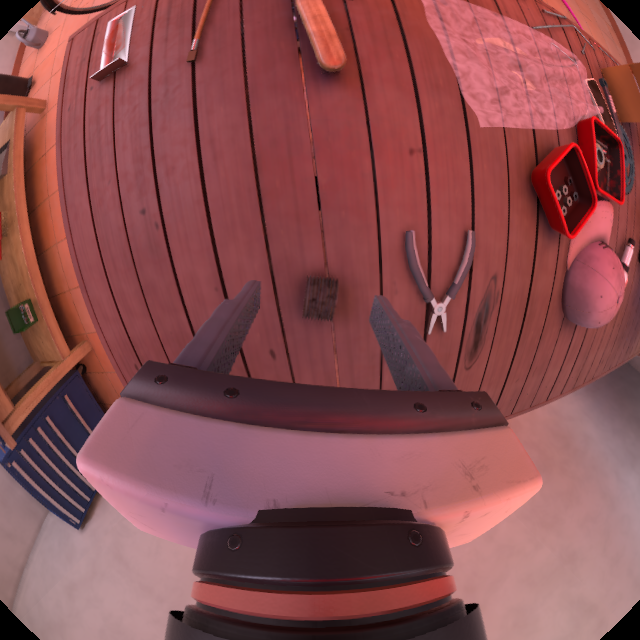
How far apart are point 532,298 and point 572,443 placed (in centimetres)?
165.0

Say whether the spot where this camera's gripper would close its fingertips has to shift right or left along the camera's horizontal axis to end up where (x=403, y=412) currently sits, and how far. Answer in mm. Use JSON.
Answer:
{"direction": "right", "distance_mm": 28}

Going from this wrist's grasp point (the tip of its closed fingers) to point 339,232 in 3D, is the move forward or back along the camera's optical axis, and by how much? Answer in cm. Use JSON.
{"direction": "forward", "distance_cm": 8.2}

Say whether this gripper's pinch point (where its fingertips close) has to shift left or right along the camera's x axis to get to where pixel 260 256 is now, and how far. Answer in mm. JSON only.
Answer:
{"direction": "left", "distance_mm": 70}

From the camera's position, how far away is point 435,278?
1.038ft

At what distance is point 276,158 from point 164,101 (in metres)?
0.185

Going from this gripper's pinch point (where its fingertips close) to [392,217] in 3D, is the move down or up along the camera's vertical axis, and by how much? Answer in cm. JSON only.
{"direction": "up", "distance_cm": 10.8}

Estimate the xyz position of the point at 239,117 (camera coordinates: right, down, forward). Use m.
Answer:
(-0.094, -0.236, 0.223)

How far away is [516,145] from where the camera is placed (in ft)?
0.742

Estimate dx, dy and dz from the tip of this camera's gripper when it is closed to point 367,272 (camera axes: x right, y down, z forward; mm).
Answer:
(62, -44, 105)

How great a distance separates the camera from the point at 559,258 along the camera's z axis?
29.8 centimetres

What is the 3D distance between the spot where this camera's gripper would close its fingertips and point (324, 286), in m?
0.089

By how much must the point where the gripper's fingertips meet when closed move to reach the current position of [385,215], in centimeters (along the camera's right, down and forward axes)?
(8.1, -10.9, 7.3)

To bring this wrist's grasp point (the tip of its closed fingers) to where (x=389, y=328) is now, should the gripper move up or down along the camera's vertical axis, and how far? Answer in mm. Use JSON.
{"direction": "down", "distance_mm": 21}

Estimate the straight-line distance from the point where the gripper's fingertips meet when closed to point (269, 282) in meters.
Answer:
0.127

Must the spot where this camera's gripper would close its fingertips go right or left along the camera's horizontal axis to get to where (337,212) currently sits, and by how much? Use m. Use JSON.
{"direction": "right", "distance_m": 0.023}

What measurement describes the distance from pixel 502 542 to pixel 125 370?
157.1cm

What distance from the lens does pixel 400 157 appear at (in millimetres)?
249

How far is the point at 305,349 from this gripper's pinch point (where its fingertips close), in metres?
0.163

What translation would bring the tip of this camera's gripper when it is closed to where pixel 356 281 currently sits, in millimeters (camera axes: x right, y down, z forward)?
(49, -33, 110)
